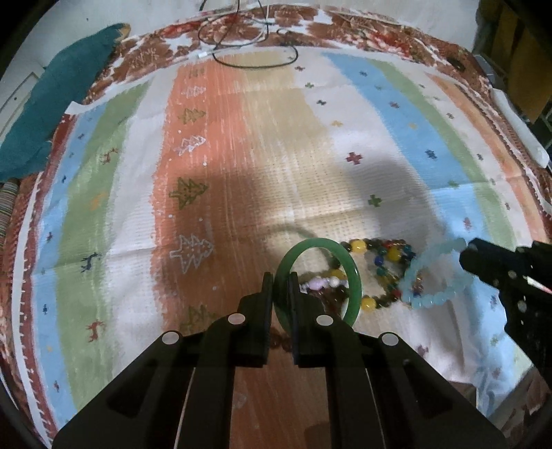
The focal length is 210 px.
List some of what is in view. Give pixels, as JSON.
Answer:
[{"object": "smooth green jade-like bangle", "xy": [355, 276]}]

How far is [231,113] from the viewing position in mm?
254

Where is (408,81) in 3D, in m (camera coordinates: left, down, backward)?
(-0.306, -0.348, -0.344)

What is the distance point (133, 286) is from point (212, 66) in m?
0.401

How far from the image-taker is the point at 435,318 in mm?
159

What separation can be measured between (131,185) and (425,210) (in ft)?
1.145

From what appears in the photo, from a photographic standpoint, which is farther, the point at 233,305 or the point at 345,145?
the point at 345,145

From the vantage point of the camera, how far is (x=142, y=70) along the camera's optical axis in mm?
335

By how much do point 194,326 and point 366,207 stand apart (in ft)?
0.650

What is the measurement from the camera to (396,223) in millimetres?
199

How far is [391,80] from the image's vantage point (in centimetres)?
33.0

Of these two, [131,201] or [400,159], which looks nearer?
[131,201]

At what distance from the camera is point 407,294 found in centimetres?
16.9

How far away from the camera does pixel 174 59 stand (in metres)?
0.343

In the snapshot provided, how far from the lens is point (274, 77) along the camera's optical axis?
0.964 feet

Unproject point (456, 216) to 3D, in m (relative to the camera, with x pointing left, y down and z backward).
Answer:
(-0.229, -0.015, -0.204)

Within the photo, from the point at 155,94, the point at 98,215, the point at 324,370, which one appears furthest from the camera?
the point at 155,94

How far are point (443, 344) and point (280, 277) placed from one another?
196 mm
